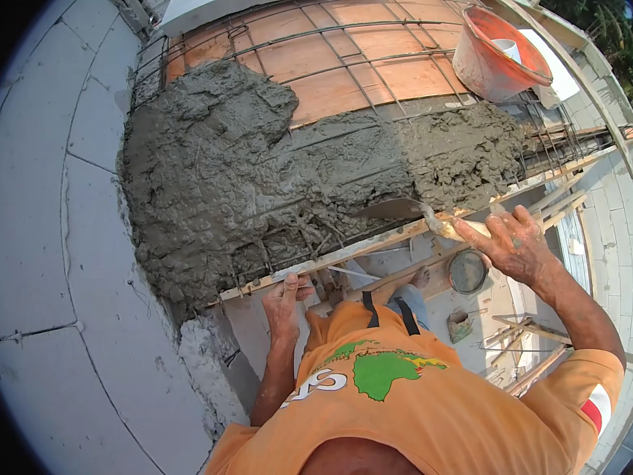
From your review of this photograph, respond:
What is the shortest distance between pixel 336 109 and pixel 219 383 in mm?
580

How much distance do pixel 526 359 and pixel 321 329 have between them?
566.4 cm

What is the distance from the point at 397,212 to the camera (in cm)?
39.8

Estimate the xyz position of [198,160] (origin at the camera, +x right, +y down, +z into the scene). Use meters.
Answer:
(-0.228, -0.145, 0.410)

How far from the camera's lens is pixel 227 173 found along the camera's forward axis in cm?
40.7

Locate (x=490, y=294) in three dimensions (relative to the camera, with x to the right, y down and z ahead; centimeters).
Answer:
(279.5, 93.7, 311.5)

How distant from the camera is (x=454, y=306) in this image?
3.192m

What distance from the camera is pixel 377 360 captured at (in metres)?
0.285

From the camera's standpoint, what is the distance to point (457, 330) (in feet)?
9.533

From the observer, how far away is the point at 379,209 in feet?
1.338

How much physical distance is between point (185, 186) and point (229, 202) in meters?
0.102

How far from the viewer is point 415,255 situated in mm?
3139

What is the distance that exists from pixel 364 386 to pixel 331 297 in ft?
3.752

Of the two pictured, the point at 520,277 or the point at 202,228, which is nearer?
the point at 520,277

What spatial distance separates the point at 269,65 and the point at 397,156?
35.9 centimetres

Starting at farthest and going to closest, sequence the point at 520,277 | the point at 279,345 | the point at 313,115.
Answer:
the point at 313,115 → the point at 279,345 → the point at 520,277

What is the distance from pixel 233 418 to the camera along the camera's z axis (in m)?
0.383

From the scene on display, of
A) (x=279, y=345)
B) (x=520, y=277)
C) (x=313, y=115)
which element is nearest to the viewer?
(x=520, y=277)

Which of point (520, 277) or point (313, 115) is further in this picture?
point (313, 115)

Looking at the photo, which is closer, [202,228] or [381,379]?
[381,379]

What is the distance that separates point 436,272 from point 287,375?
115.6 centimetres

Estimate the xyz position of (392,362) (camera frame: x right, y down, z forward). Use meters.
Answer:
(0.095, 0.162, 0.271)

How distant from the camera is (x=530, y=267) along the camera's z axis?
0.211 meters
